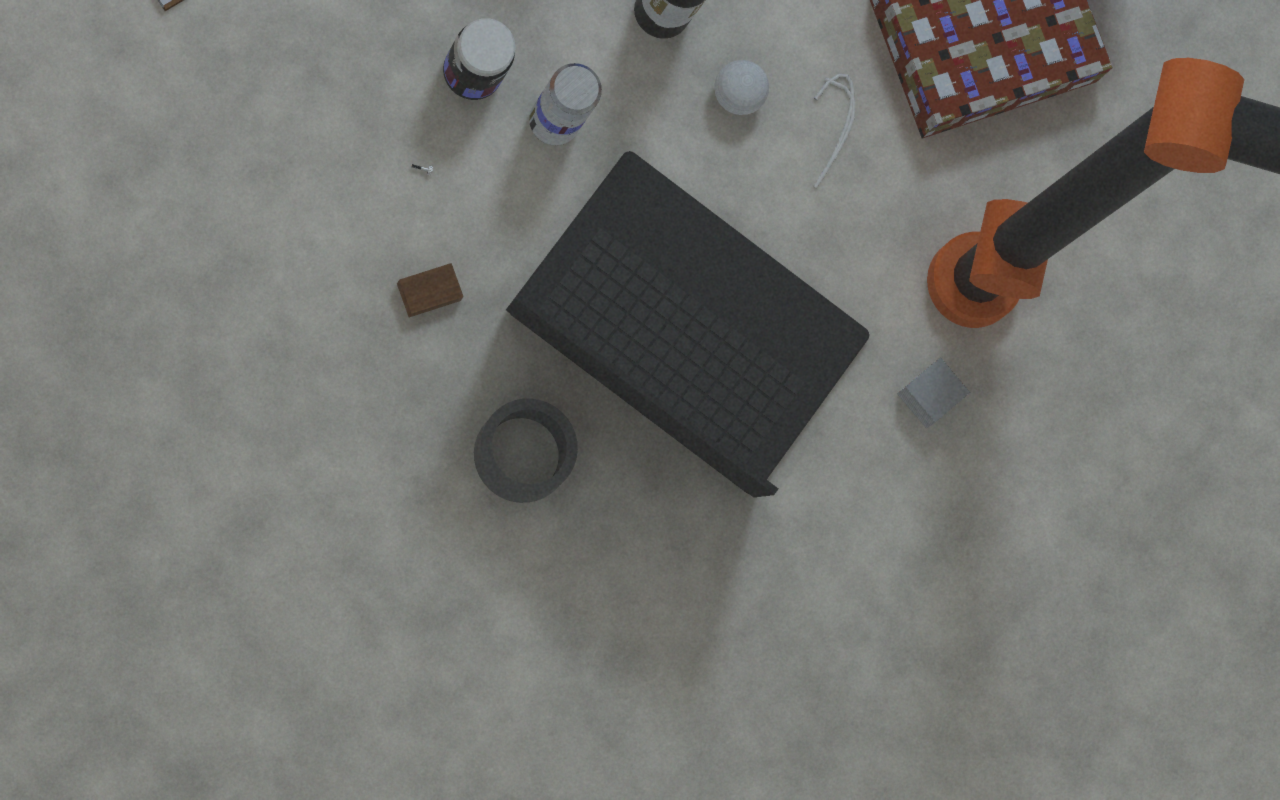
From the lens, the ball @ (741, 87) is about four hundred twenty-six centimetres away.
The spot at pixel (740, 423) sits four hundred twenty-four centimetres from the camera.
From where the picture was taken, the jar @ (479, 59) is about four hundred seventeen centimetres away.
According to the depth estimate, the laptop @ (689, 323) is four hundred twenty-five centimetres from the camera.
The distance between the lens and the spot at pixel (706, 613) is four hundred twenty-one centimetres.
